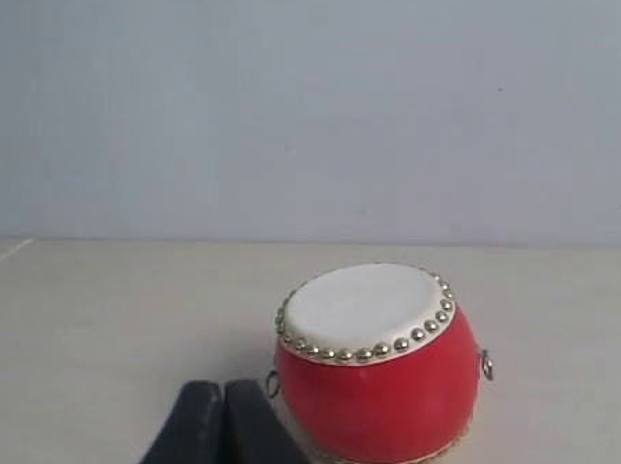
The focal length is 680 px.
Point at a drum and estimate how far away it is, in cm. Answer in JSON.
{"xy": [379, 362], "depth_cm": 42.8}
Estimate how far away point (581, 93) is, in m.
0.590
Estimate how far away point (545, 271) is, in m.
0.637
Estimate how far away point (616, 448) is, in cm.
43.3
